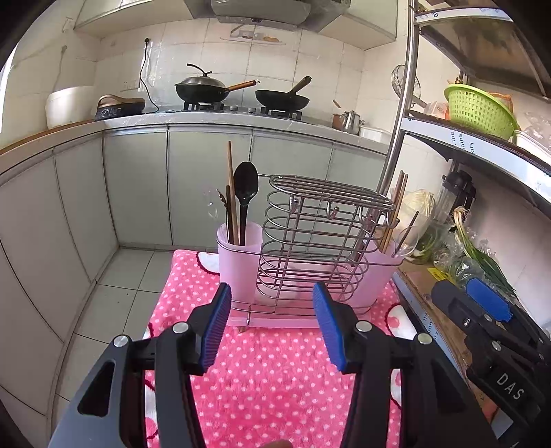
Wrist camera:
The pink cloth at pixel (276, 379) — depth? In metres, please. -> 0.253 m
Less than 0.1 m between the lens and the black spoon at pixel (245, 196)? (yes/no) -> no
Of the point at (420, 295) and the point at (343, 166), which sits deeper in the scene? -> the point at (343, 166)
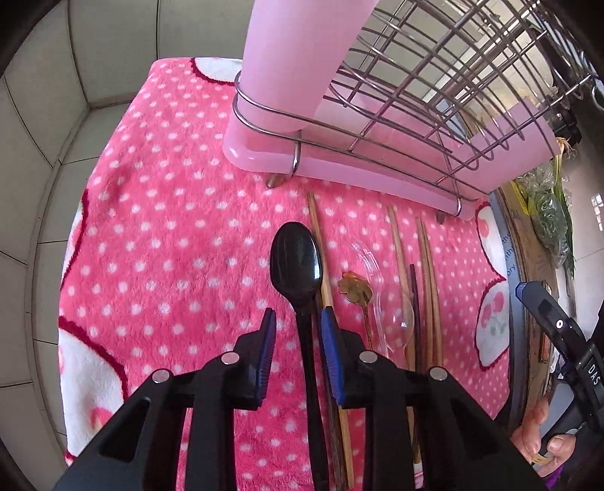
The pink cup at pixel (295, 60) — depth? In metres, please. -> 0.086 m
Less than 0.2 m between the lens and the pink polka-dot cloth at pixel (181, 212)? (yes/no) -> yes
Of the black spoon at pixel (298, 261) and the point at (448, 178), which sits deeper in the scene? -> the point at (448, 178)
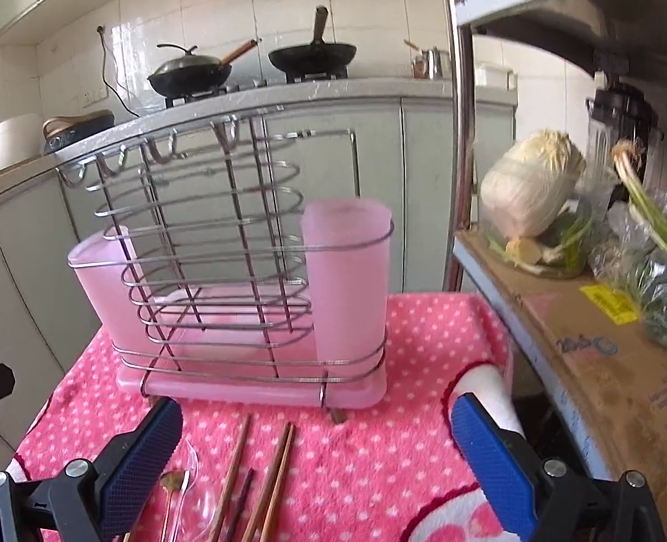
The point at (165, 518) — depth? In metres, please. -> 0.177 m
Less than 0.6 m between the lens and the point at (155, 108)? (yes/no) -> no
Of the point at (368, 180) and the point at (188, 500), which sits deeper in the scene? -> the point at (368, 180)
